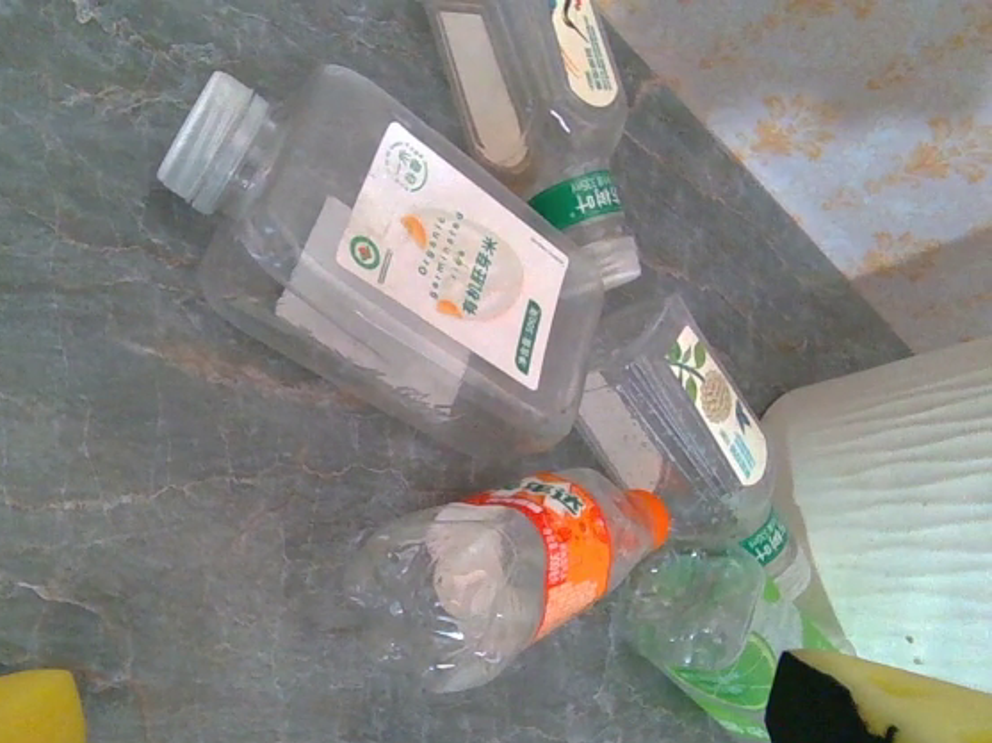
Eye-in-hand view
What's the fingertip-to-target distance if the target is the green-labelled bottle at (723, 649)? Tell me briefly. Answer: approx 0.238m
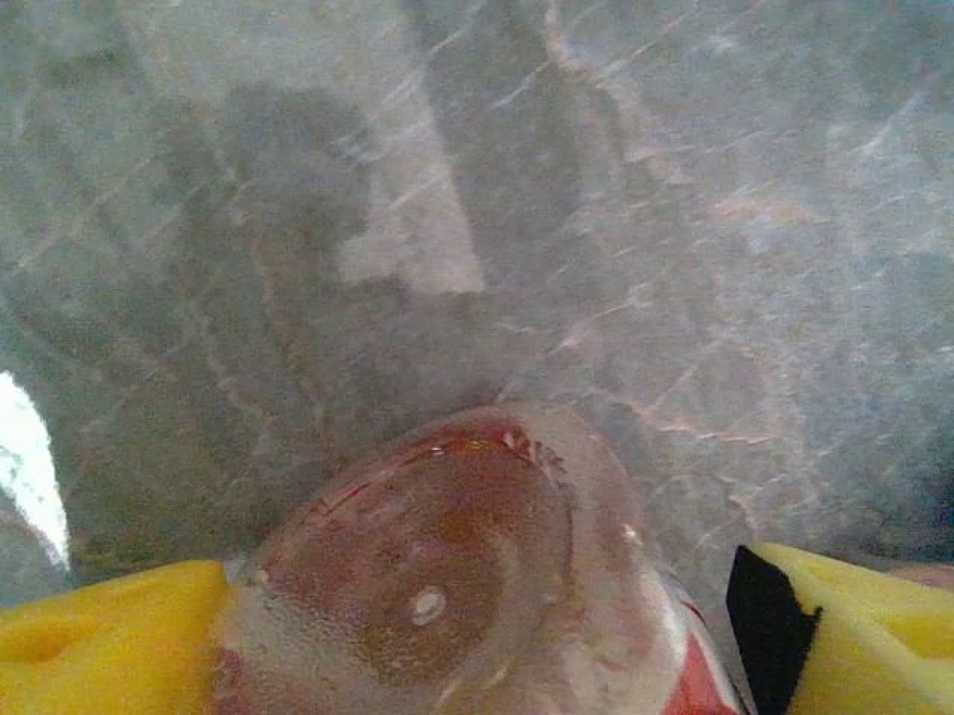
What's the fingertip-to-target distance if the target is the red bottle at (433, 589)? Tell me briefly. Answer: approx 0.017m
